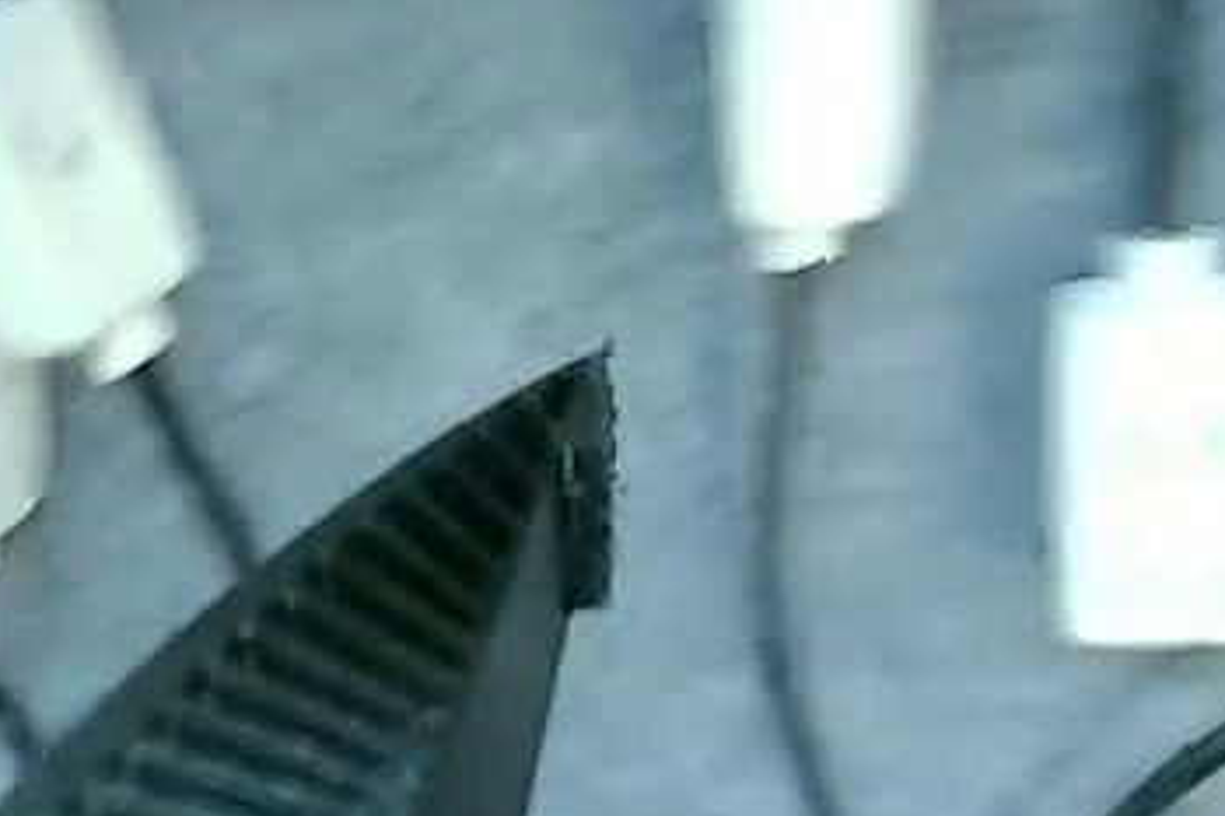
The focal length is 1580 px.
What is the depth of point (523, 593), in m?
0.112
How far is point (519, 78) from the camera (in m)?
0.240
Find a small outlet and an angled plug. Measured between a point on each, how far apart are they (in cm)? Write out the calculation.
Small outlet: pixel (1177, 523), depth ≈ 22.1 cm
Angled plug: pixel (827, 19), depth ≈ 20.4 cm
Difference in the image plane ≈ 8.5 cm
Depth difference = 22.1 - 20.4 = 1.7 cm
Total distance = √(difference in the image plane² + depth difference²) = √(8.5² + 1.7²) = 8.7 cm
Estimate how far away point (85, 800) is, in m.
0.086
